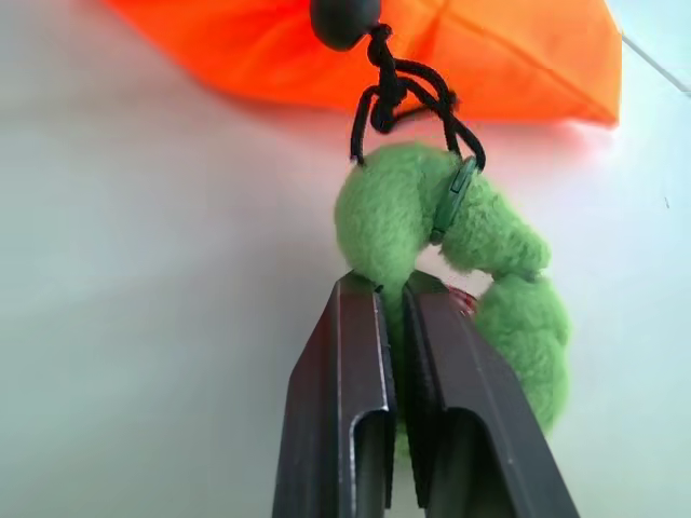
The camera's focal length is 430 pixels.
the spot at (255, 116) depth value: 5.3 inches
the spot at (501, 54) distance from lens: 5.2 inches
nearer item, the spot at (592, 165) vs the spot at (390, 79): the spot at (390, 79)
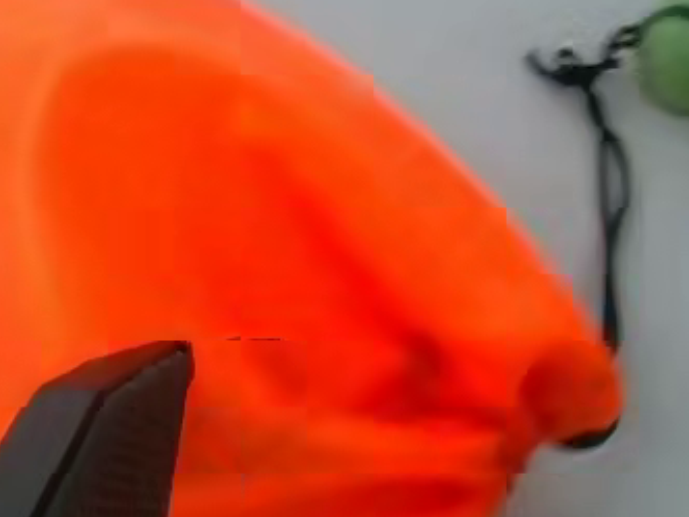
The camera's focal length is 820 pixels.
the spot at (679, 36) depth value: 9.3 inches
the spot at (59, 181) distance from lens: 4.7 inches
